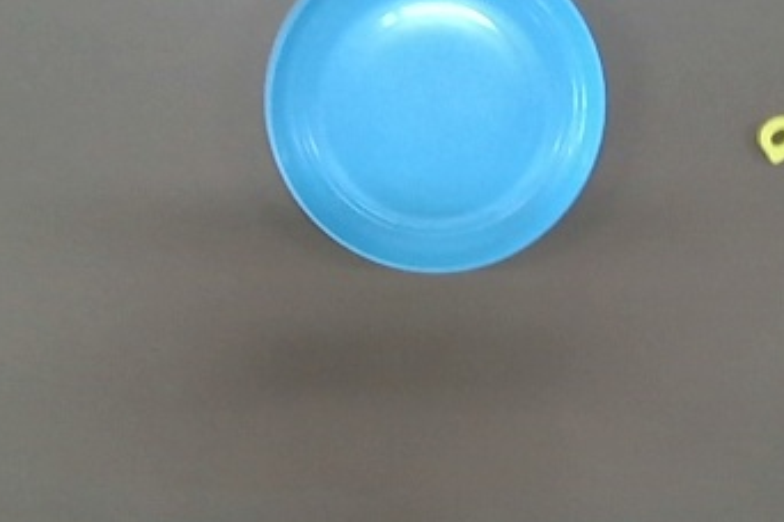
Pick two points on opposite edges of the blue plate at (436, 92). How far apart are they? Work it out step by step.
Real size ≈ 19.6 cm
Edge pixels: (267, 103), (604, 103)
Size in the image = 604 − 267 = 337 px
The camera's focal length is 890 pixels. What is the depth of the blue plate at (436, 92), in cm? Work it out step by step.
Distance from the camera = focal length × real size / size in the image = 890 × 19.6 / 337 = 51.8 cm
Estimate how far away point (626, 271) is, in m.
0.57
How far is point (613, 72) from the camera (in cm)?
53.7
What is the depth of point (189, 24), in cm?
53.1
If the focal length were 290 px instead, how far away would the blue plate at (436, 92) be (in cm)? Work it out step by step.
Distance from the camera = focal length × real size / size in the image = 290 × 19.6 / 337 = 16.9 cm
